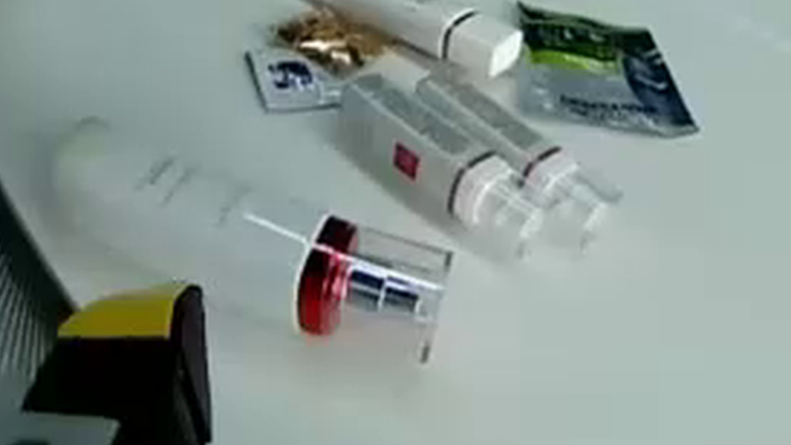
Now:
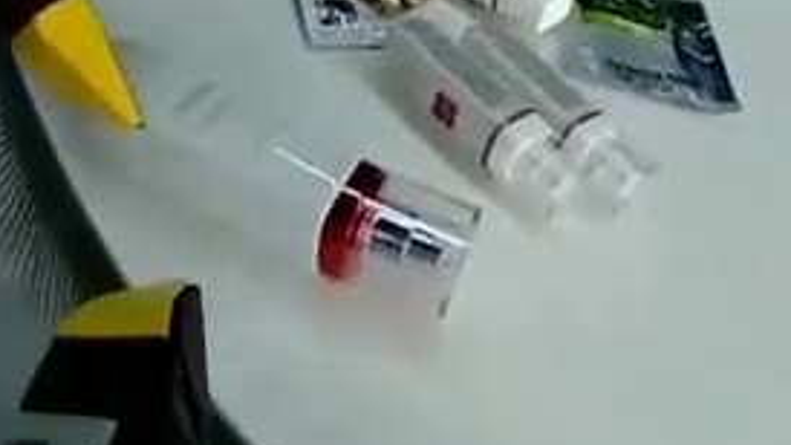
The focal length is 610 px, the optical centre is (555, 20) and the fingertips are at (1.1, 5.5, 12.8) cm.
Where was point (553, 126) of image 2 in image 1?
[514, 166]
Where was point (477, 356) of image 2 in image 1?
[461, 395]
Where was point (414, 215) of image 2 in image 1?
[386, 264]
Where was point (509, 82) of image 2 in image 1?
[467, 128]
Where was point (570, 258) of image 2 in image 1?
[543, 291]
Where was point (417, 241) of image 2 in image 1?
[392, 289]
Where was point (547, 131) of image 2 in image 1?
[508, 171]
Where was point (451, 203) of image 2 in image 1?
[421, 250]
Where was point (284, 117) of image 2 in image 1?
[248, 182]
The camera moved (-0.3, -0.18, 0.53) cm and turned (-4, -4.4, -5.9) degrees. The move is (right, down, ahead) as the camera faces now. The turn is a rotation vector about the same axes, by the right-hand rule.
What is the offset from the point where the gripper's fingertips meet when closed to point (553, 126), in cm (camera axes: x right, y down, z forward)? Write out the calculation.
In image 1: (514, 166)
Lens distortion: small
With the camera's turn undone = (514, 166) rotated by (4, 4.4, 5.9) degrees = (549, 119)
Parallax in y = 119 − 126 = -7 px, too small to triangulate
Depth by eye ≈ 27.4 cm
Right of the camera = (x − centre x) × depth ÷ focal length = (553 − 555) × 27.4 ÷ 610 = -0.1 cm
Down from the camera = (y − centre y) × depth ÷ focal length = (126 − 20) × 27.4 ÷ 610 = 4.8 cm
Offset = (right, down, depth) − fingertips = (-0.1, 4.8, 27.4) − (1.1, 5.5, 12.8) = (-1.2, -0.7, 14.6) cm
Would closing now pinch that exact spot? no
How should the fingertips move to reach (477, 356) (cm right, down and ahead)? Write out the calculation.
In image 1: (461, 395)
Lens distortion: too large to triangulate
Depth by eye ≈ 19.2 cm
Right of the camera ≈ -2.8 cm
Down from the camera ≈ 12.0 cm
Offset = (right, down, depth) − fingertips = (-2.8, 12.0, 19.2) − (1.1, 5.5, 12.8) = (-3.9, 6.5, 6.4) cm
Would closing now pinch that exact spot? no
